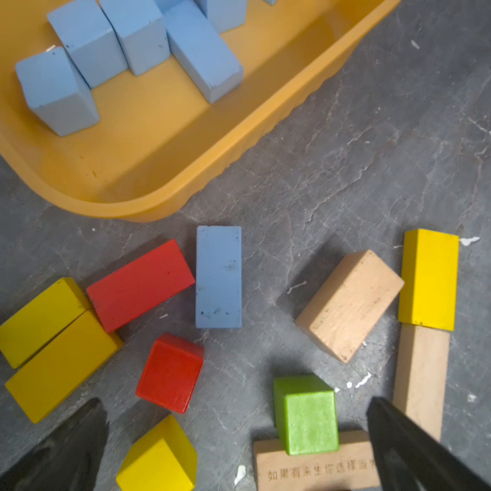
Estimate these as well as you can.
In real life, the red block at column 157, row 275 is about 60mm long.
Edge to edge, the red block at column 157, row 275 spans 29mm.
